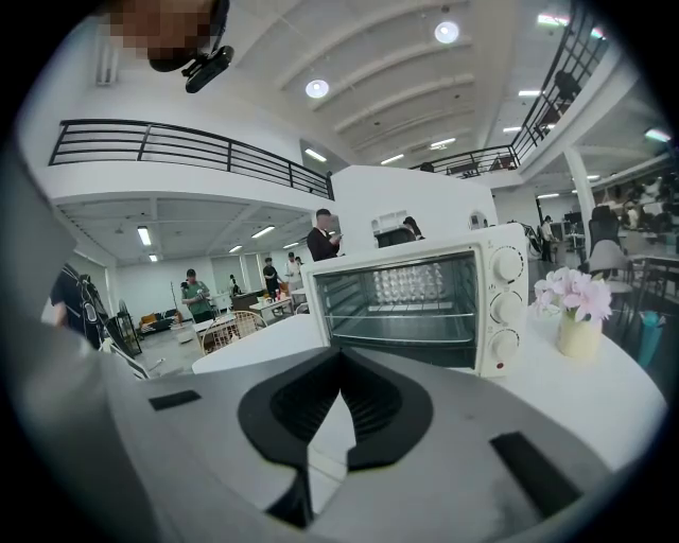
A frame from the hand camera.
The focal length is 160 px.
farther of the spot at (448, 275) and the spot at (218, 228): spot at (218, 228)
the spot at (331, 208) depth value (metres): 4.48
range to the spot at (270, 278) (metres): 4.92
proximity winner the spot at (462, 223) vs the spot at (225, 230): spot at (462, 223)
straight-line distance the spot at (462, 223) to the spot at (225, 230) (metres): 5.96
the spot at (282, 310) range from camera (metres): 3.21
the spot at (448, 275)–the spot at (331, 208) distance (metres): 4.44
